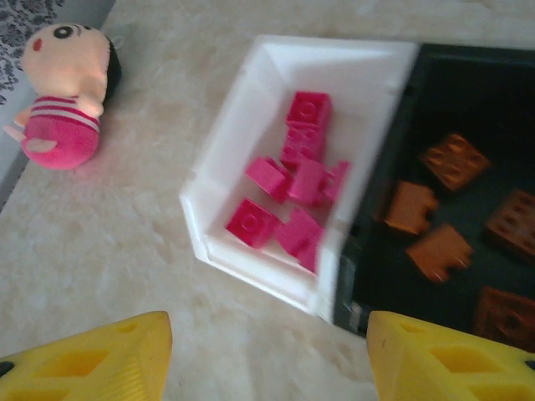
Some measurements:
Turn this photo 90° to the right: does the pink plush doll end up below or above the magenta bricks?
above
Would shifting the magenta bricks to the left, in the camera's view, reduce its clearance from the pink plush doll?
yes
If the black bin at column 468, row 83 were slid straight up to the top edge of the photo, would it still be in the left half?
no
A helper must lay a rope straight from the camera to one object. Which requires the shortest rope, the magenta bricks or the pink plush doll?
the magenta bricks
